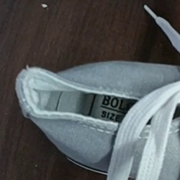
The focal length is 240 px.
lens-to-spot at pixel 22,83 distance - 95 mm
the spot at pixel 148,129 vs the spot at pixel 69,154 closest - The spot at pixel 148,129
depth order the spot at pixel 30,160 vs the spot at pixel 42,120 - farther - The spot at pixel 30,160
the spot at pixel 66,27 range from camera - 179 mm
